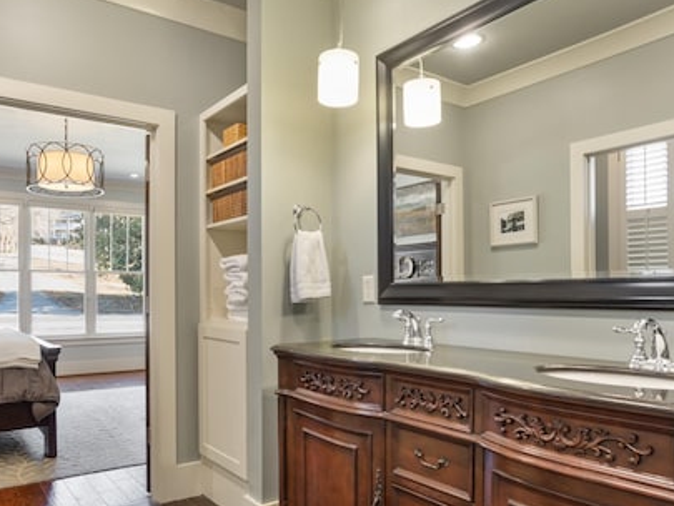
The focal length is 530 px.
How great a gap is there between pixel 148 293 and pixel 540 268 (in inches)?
80.8

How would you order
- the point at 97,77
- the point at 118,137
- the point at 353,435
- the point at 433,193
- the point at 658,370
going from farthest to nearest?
the point at 118,137 → the point at 97,77 → the point at 433,193 → the point at 353,435 → the point at 658,370

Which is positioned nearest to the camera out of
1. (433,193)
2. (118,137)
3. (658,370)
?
(658,370)

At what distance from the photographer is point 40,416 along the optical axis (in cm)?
343

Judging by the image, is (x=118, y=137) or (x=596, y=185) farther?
(x=118, y=137)

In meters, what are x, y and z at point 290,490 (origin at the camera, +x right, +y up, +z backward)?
(-0.18, -0.93, -1.99)

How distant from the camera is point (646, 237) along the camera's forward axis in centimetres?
162

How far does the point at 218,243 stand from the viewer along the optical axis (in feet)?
10.2

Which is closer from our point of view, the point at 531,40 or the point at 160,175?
the point at 531,40

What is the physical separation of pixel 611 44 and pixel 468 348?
109 cm

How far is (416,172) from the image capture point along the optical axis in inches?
91.1

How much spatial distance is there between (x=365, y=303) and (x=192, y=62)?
178 cm

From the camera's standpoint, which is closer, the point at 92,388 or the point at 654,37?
the point at 654,37

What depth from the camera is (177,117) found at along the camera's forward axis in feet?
9.95

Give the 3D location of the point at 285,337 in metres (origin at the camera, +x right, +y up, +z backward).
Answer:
(-0.25, -0.40, -2.48)

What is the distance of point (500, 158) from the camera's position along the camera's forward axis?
2.04m

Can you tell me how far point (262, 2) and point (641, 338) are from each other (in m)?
2.10

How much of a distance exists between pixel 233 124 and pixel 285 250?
41.5 inches

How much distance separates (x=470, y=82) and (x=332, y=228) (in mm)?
931

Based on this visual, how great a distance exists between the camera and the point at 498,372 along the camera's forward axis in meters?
1.39

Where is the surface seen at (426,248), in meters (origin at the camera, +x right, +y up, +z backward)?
(0.37, 0.01, -2.25)

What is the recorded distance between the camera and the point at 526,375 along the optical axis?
1.34 metres

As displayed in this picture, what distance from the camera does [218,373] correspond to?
281cm
